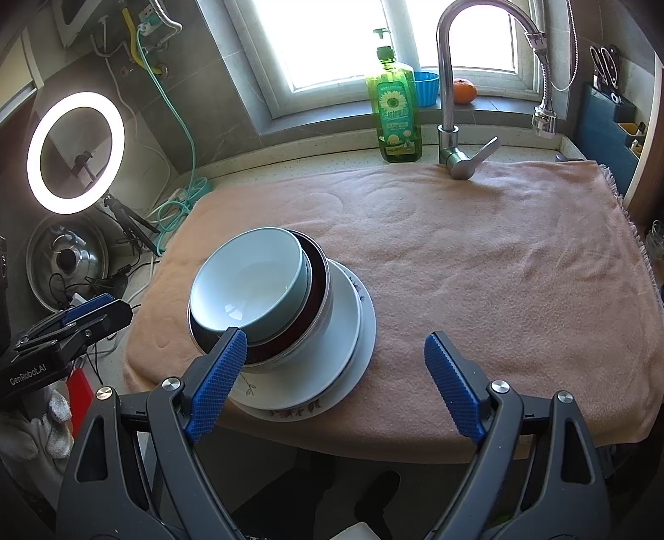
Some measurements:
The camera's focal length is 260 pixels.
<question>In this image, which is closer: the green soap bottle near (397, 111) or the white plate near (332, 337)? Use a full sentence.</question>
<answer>Checking the green soap bottle near (397, 111) against the white plate near (332, 337), the one with less depth is the white plate.</answer>
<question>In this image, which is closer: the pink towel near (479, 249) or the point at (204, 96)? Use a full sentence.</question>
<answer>Checking the pink towel near (479, 249) against the point at (204, 96), the one with less depth is the pink towel near (479, 249).</answer>
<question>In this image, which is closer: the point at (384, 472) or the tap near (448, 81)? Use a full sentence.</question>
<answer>Checking the point at (384, 472) against the tap near (448, 81), the one with less depth is the tap near (448, 81).</answer>
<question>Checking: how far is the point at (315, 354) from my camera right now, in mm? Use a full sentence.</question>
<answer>In this image, the depth of the point at (315, 354) is roughly 227 millimeters.</answer>
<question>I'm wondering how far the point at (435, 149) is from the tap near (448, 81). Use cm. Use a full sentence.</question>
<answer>The 3D distance between the tap near (448, 81) and the point at (435, 149) comes to 22.4 centimeters.</answer>
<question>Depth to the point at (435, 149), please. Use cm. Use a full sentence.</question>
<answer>The range from the camera to the point at (435, 149) is 50.3 centimeters.</answer>
